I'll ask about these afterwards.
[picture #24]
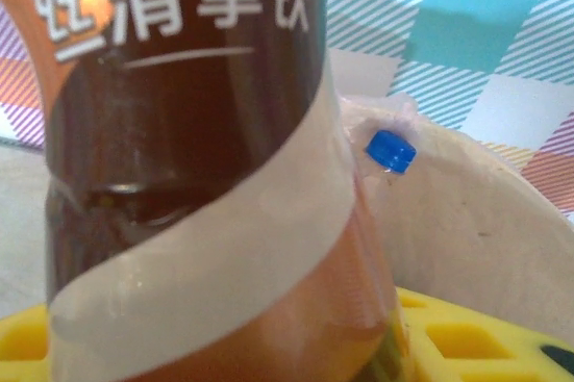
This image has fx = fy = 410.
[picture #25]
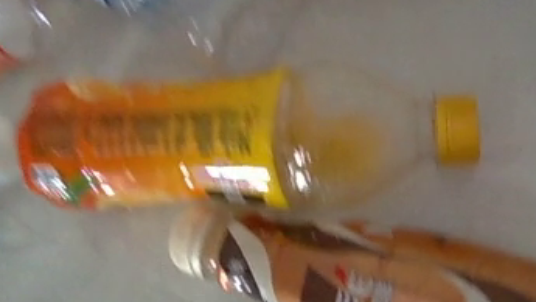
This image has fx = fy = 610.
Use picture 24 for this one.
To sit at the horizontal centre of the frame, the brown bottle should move right.
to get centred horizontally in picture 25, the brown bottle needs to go left.
